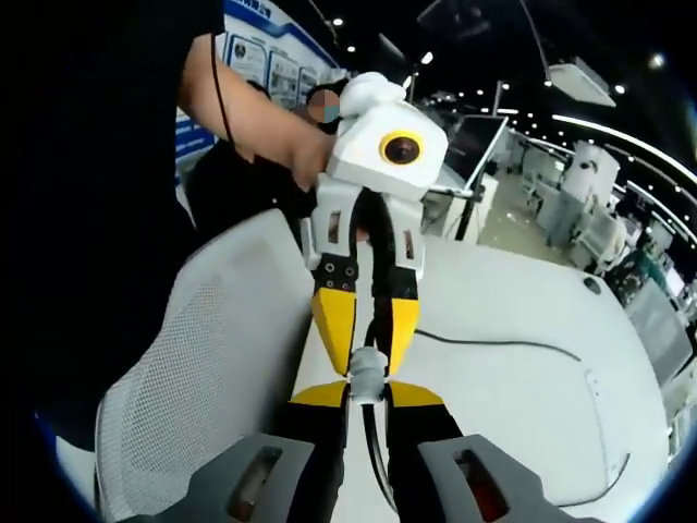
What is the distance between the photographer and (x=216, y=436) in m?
0.17

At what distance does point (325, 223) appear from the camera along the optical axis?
0.14 m

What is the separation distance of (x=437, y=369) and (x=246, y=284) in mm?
296

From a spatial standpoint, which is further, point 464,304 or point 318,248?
point 464,304

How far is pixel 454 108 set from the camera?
3625mm

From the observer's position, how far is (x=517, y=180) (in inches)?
156.52

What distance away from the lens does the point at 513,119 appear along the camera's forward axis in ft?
11.42

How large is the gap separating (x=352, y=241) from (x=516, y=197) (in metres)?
5.14

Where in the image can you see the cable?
(375, 454)

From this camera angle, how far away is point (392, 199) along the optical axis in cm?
16.2

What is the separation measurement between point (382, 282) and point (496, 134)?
53.6 cm

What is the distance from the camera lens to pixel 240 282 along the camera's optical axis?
0.27 m

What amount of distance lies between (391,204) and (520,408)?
1.170ft

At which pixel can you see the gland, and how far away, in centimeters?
(369, 374), 11.3 centimeters

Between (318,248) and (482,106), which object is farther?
(482,106)

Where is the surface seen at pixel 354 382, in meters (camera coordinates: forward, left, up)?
(0.111, 0.002, -0.059)

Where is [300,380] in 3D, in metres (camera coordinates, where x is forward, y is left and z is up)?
(0.272, 0.077, -0.144)

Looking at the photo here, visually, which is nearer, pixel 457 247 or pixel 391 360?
pixel 391 360

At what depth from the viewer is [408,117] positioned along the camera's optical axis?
109 mm
